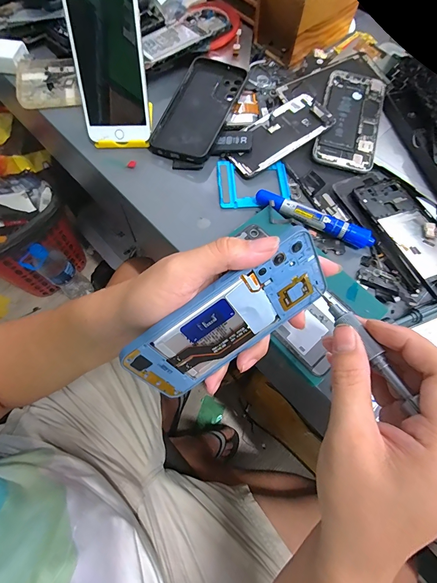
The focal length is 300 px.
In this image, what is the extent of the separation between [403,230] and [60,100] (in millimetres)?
467

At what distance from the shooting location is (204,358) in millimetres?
243

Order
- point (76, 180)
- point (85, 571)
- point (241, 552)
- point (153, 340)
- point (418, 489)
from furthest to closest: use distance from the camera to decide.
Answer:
point (76, 180) → point (241, 552) → point (85, 571) → point (153, 340) → point (418, 489)

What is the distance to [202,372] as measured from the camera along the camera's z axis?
25.2 centimetres

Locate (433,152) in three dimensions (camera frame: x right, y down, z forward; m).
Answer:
(0.257, -0.166, 0.362)

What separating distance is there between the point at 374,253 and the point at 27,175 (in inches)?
35.69

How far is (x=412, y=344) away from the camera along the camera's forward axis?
18.2 centimetres

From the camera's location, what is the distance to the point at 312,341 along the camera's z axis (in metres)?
0.28

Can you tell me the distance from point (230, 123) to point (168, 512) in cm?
54.6

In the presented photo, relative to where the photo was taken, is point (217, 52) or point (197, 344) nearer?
point (197, 344)

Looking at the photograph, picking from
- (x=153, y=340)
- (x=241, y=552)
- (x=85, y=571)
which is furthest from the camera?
(x=241, y=552)

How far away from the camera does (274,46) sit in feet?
1.58

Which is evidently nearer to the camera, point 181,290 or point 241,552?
point 181,290

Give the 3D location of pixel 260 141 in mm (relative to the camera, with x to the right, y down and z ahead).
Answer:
(53, -188, 381)

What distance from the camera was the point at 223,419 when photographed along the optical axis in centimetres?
94.0

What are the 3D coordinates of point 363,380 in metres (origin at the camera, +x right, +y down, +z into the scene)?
(0.089, 0.055, 0.186)

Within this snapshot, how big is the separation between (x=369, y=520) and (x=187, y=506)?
368 mm

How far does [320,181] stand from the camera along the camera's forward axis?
35.0cm

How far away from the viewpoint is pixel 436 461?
15.4cm

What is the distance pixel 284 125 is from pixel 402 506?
39.7 centimetres

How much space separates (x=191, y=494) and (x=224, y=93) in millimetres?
579

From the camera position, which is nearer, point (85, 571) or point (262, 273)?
point (262, 273)

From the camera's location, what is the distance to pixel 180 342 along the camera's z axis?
0.22 meters
